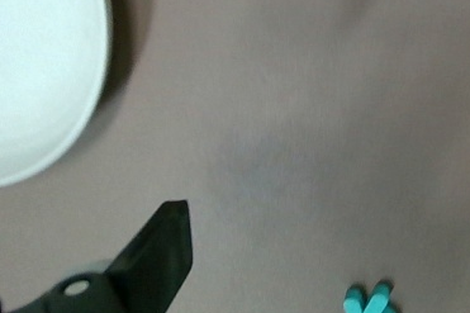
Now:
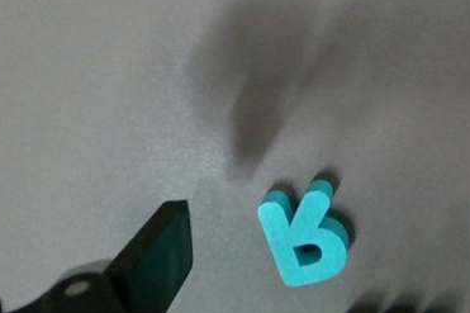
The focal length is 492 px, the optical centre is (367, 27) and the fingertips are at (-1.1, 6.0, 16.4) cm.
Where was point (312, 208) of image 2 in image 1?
[376, 304]
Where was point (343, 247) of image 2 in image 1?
out of view
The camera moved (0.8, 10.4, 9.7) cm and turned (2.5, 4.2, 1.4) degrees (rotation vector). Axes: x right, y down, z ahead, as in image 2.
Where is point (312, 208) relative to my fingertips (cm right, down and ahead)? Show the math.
In image 1: (376, 304)
Lens distortion: small
Corrected for the turn = (376, 304) rotated by (-2.5, -4.2, -1.4) degrees = (347, 333)
Disparity in y = 333 - 208 = 125 px
Pixels from centre = 333 - 27 = 306 px
Depth = (focal length × move down - pixels from centre × move ahead) / disparity = (492 × 10.4 - 306 × 9.7) / 125 = (5116.8 - 2968.2) / 125 = 2148.6 / 125 = 17.2 cm
Right of the camera = (x - centre x) × depth / focal length = (312 - 367) × 17.2 / 492 = -1.9 cm
Down from the camera = (y - centre y) × depth / focal length = (208 - 27) × 17.2 / 492 = 6.3 cm
Offset = (right, down, depth) - fingertips = (-1.9, 6.3, 17.2) - (-1.1, 6.0, 16.4) = (-0.8, 0.3, 0.8) cm
Between the fingers? maybe
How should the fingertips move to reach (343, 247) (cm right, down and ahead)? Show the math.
In image 1: out of view, so can't triangulate
Depth ≈ 16.7 cm
Right of the camera = (x - centre x) × depth / focal length = (343 - 367) × 16.7 / 492 = -0.8 cm
Down from the camera = (y - centre y) × depth / focal length = (247 - 27) × 16.7 / 492 = 7.5 cm
Offset = (right, down, depth) - fingertips = (-0.8, 7.5, 16.7) - (-1.1, 6.0, 16.4) = (0.3, 1.5, 0.3) cm
Between the fingers? maybe
